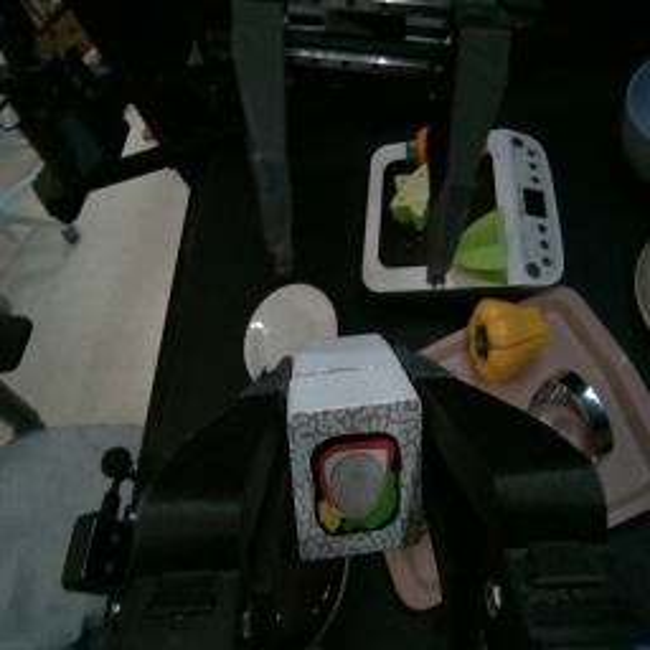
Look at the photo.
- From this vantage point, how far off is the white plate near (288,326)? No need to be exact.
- It's roughly 0.43 m from the lens.
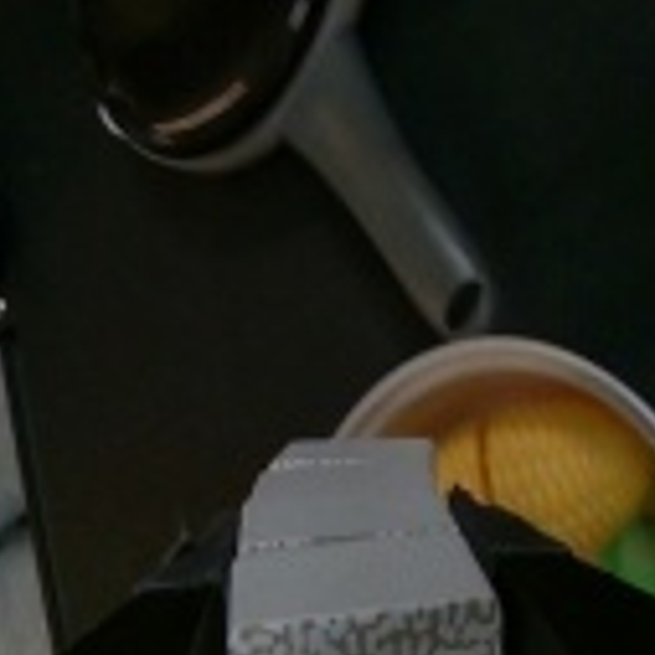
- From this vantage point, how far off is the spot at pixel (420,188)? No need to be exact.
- It's roughly 0.25 m from the lens.
